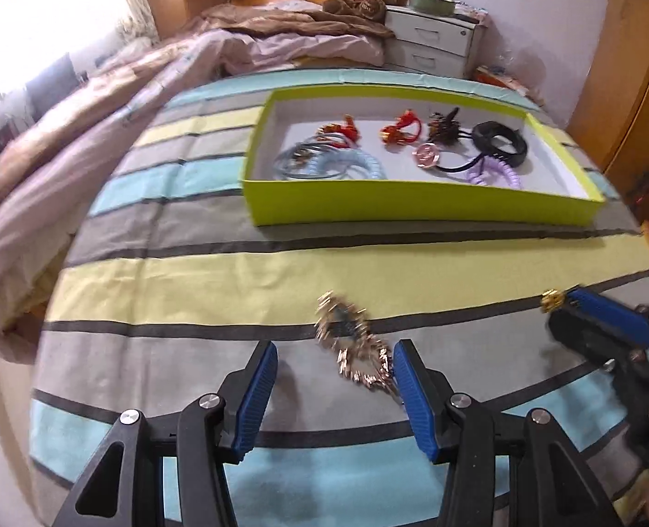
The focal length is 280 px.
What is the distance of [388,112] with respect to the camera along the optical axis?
0.246 metres

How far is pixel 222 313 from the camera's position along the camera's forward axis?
13.8 centimetres

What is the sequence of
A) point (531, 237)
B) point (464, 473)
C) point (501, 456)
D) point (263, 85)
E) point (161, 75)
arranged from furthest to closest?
point (161, 75)
point (263, 85)
point (531, 237)
point (501, 456)
point (464, 473)

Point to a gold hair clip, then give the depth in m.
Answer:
(356, 347), 0.128 m

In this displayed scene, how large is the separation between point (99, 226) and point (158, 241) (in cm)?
7.8

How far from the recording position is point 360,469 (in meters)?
0.095

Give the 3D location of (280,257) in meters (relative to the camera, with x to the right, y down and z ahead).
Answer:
(-0.025, -0.003, 0.157)

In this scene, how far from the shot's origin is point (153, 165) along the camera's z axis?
217 millimetres

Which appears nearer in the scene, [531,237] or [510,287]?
[510,287]

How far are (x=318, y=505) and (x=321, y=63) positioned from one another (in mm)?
1110

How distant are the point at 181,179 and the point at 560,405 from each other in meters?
0.301

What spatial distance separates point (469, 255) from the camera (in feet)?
0.512

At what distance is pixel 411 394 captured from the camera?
0.086 metres

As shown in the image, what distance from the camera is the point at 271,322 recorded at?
0.136 meters

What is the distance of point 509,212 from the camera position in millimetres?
159

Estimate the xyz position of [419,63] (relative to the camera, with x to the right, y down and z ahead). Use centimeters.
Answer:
(41.2, -90.3, 98.5)

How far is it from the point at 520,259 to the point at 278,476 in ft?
0.607

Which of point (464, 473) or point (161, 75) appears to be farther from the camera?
point (161, 75)

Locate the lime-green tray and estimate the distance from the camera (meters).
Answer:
(414, 206), 0.158 meters
